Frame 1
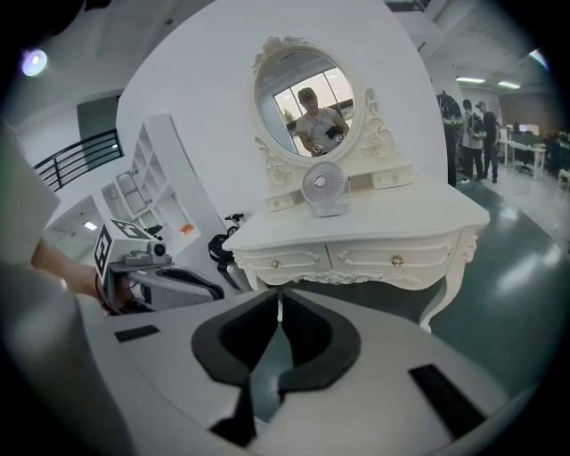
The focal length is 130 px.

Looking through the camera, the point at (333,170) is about 39 cm away.
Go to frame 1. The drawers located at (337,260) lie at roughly 42 cm from the camera.
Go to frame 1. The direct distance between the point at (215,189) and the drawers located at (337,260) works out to 108 cm.
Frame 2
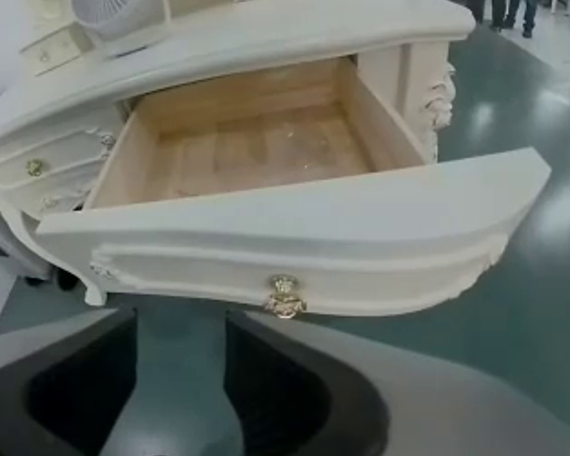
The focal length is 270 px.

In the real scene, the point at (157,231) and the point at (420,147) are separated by 22 cm, point to point.
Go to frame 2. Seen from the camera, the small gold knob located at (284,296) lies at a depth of 20 cm.
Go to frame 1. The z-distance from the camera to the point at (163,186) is 99 cm.
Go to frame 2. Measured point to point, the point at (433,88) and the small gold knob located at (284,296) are 36 cm apart.
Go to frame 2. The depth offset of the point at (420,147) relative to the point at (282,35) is -4 cm.
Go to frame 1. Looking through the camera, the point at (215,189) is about 106 cm away.
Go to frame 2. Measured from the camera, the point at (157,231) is 16 cm away.
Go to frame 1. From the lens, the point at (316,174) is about 43 cm away.
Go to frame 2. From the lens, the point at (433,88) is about 36 cm away.
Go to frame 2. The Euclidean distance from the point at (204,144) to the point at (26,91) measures 45 cm.
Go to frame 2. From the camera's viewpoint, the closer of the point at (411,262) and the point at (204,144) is the point at (411,262).
